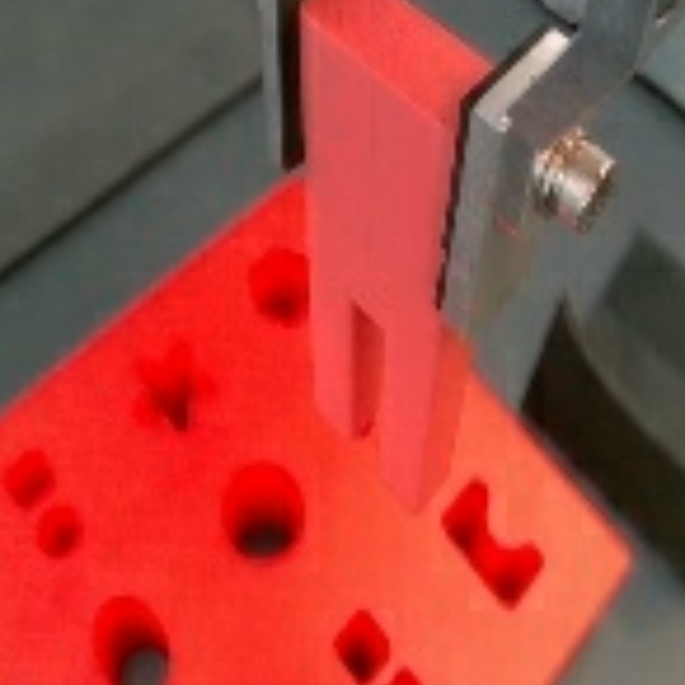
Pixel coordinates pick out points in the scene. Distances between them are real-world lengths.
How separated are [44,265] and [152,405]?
5.41 inches

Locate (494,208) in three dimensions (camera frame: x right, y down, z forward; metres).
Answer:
(0.023, -0.015, 0.112)

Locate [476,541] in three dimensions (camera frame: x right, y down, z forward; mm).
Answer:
(62, 70, 342)

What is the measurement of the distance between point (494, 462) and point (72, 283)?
0.257 m

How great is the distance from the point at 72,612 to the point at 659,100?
18.33 inches

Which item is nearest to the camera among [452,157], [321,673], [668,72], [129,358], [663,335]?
[452,157]

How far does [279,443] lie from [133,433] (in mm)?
66

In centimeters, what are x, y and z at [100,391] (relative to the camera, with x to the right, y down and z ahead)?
(-11.3, 1.7, 34.3)

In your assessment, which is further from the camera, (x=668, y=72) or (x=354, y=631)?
(x=668, y=72)

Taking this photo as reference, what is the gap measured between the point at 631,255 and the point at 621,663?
0.589 ft

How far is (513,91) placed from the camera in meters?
0.106

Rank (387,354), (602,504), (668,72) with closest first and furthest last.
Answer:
(387,354), (602,504), (668,72)

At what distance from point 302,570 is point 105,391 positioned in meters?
0.113

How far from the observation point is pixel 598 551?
322 mm

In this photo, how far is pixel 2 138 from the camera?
1.385ft

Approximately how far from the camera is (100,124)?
0.454 metres

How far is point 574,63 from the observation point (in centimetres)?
10.4

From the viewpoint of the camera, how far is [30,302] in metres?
0.425

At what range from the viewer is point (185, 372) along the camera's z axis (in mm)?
362

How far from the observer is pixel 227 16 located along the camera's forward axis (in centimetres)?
49.6

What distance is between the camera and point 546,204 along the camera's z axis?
10.6cm

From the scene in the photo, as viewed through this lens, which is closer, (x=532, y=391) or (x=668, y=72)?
(x=532, y=391)

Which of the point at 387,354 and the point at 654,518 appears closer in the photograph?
the point at 387,354
